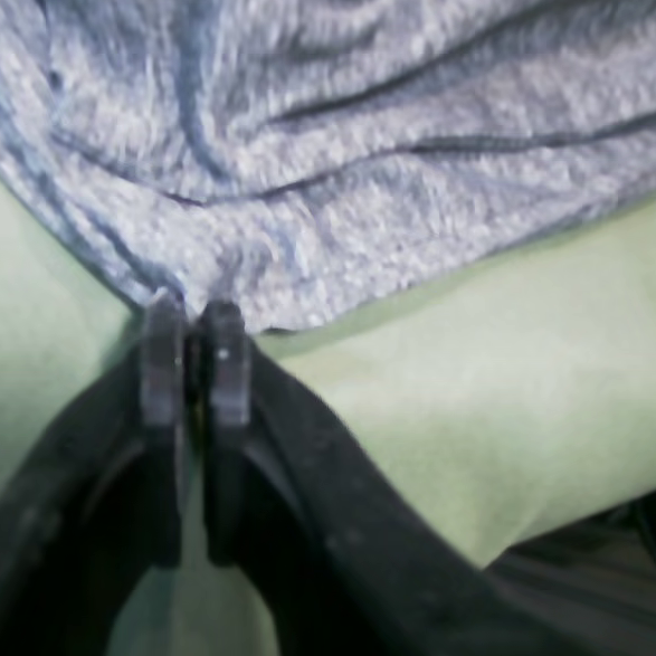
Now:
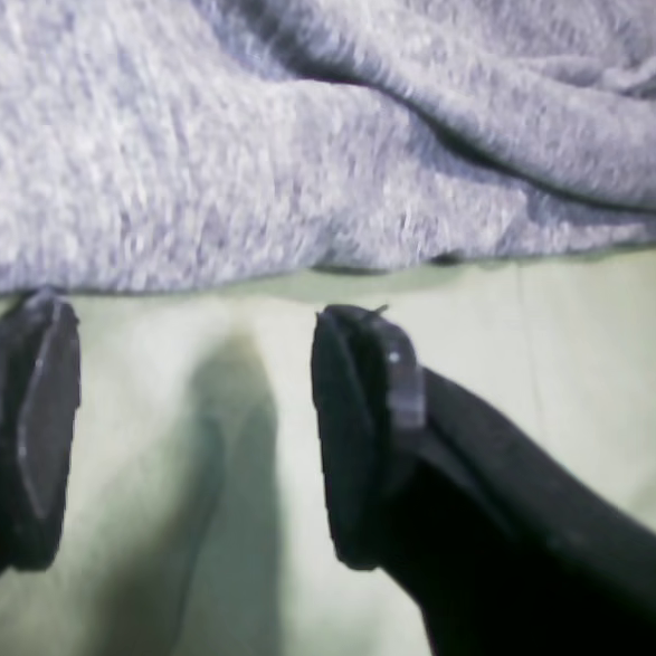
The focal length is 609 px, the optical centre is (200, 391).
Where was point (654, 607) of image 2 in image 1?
on the gripper
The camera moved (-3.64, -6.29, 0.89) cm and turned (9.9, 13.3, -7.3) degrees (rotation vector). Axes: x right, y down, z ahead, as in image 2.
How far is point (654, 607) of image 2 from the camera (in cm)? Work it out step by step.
Match in image 1: it moves with the camera, so can't triangulate
Depth ≈ 5.2 cm
